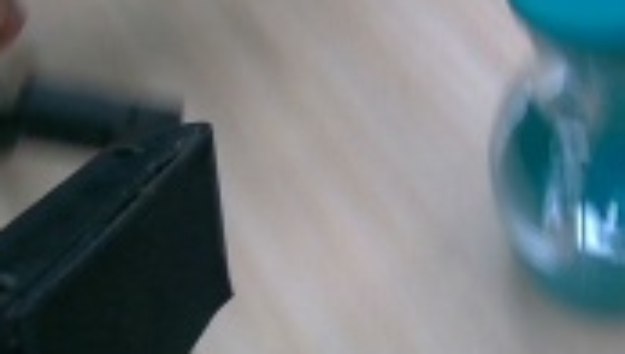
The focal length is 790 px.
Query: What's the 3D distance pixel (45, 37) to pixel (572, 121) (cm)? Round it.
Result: 25 cm
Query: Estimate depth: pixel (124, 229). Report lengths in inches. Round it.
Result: 3 in
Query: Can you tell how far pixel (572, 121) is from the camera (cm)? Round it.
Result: 16 cm
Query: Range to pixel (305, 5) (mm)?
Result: 310 mm
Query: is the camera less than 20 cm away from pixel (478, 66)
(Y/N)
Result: N
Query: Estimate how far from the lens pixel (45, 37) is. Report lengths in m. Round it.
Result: 0.34 m
